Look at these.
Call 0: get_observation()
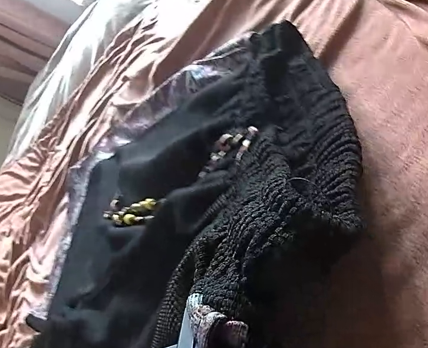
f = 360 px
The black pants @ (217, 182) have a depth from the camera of 9.1 in.
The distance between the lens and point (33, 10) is 59.0 in.
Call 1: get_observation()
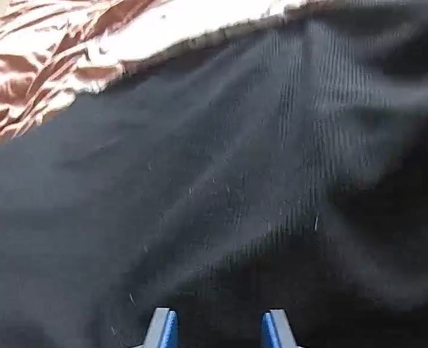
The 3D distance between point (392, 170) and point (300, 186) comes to 1.5 in.
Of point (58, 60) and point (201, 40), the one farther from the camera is point (58, 60).
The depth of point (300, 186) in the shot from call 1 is 5.8 in.
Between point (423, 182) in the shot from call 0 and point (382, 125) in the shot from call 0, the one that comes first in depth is point (423, 182) in the shot from call 0.
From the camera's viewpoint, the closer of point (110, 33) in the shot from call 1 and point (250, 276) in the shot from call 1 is point (250, 276) in the shot from call 1.
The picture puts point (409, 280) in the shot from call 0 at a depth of 5.7 in.
